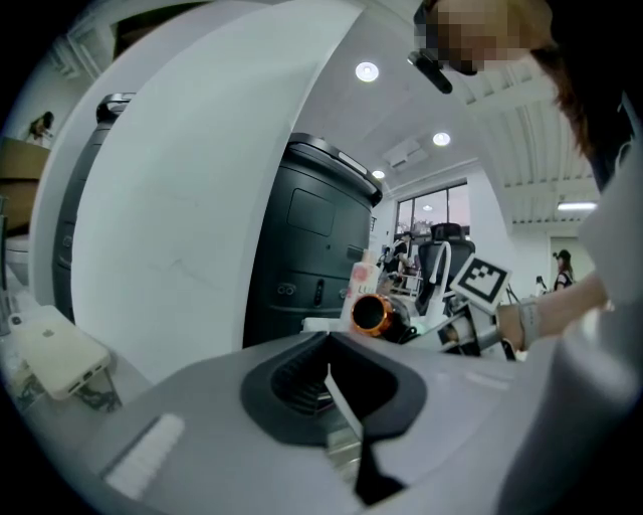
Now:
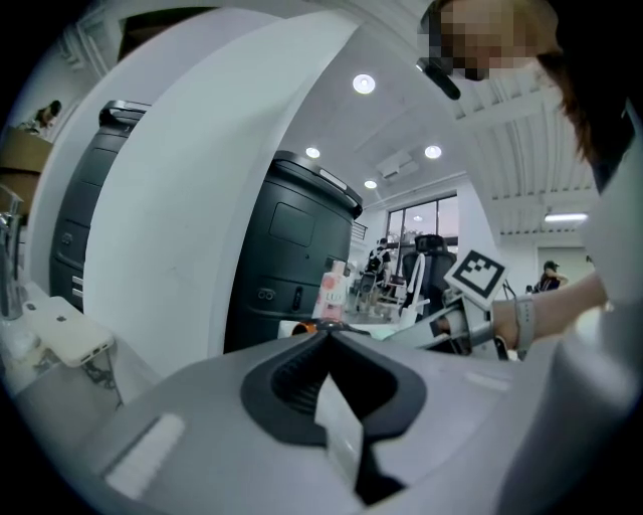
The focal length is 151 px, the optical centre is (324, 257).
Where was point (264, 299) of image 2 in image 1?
[284, 294]
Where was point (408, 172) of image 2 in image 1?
[417, 160]
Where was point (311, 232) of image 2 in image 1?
[332, 221]
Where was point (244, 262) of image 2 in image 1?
[261, 254]
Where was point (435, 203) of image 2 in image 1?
[445, 192]
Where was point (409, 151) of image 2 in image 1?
[417, 139]
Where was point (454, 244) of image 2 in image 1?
[467, 234]
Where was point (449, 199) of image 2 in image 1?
[459, 188]
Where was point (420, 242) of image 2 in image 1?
[437, 231]
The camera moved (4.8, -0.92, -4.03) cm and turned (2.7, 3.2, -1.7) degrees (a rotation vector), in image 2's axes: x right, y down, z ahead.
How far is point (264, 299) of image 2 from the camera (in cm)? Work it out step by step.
Same point in image 1: (284, 294)
Lens distortion: small
Corrected for the turn = (284, 294) rotated by (-2.7, -3.2, 1.7) degrees = (273, 301)
Shift in x = 273 - 264 = 9 px, too small to triangulate
Estimated depth: about 46.6 cm
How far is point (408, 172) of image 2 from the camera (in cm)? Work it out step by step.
Same point in image 1: (417, 160)
Lens distortion: too large to triangulate
Estimated depth: about 475.2 cm
